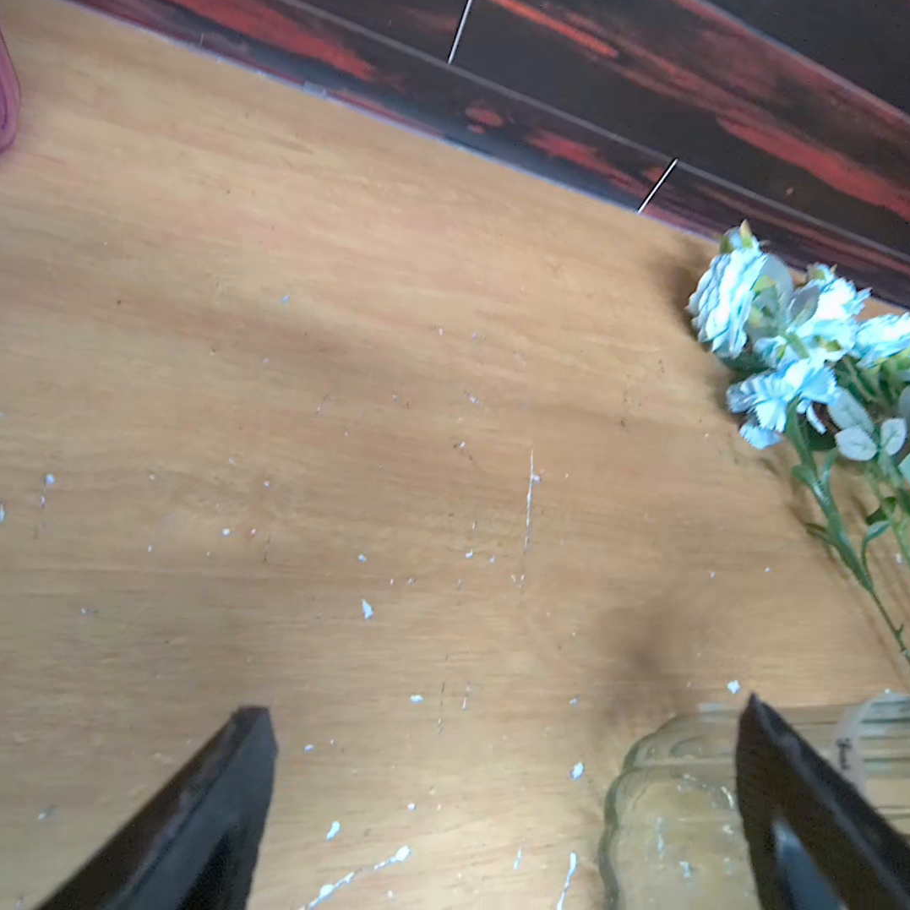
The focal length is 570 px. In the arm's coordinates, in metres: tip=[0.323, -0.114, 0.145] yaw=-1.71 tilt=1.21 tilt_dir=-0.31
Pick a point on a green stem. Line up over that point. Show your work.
Green stem: pixel (903, 524)
Spot straight below the gripper: (323, 827)
Error right in the picture ≈ 0.378 m
Error up in the picture ≈ 0.184 m
Picture right, in the arm's axes = (cos(yaw), sin(yaw)) = (cos(-1.71), sin(-1.71)) = (-0.139, -0.990)
Picture up, in the arm's axes = (-sin(yaw), cos(yaw)) = (0.990, -0.139)
Move = error right · picture right + error up · picture up = 0.378 · (-0.139, -0.990) + 0.184 · (0.990, -0.139) = (0.130, -0.400) m
Target = tip + move = (0.323, -0.114) + (0.130, -0.400) = (0.453, -0.514) m
Length of the move = √(0.130² + (-0.400)²) = 0.421 m
Lined up to begin with (within 0.02 m)? 0.421 ≥ 0.02, so no
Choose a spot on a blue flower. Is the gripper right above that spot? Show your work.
Blue flower: pixel (779, 394)
Spot straight below the gripper: (323, 827)
Error right in the picture ≈ 0.248 m
Error up in the picture ≈ 0.231 m
Picture right, in the arm's axes = (cos(yaw), sin(yaw)) = (cos(-1.71), sin(-1.71)) = (-0.139, -0.990)
Picture up, in the arm's axes = (-sin(yaw), cos(yaw)) = (0.990, -0.139)
Move = error right · picture right + error up · picture up = 0.248 · (-0.139, -0.990) + 0.231 · (0.990, -0.139) = (0.194, -0.278) m
Target = tip + move = (0.323, -0.114) + (0.194, -0.278) = (0.517, -0.392) m
Length of the move = √(0.194² + (-0.278)²) = 0.339 m
Lined up (within 0.02 m)? 0.339 ≥ 0.02, so no
